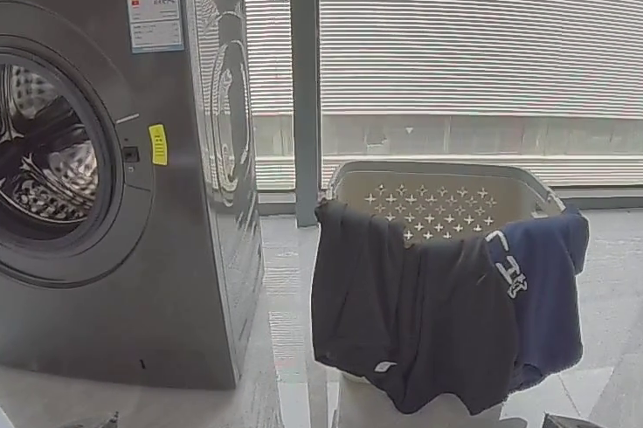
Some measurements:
**Would the black garment near (x=418, y=321) have to move rightward in the picture to reach its centre?**
no

**Moving the black garment near (x=418, y=321) the least distance sideways to touch a side border, which border, left or right, would it touch?**
right

